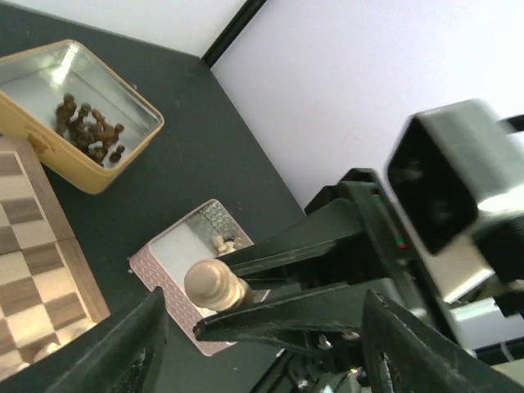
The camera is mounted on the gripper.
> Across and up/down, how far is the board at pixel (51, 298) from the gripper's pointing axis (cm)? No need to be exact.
It's 21 centimeters left and 15 centimeters down.
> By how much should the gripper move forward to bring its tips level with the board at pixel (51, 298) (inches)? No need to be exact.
Something like 7 inches.
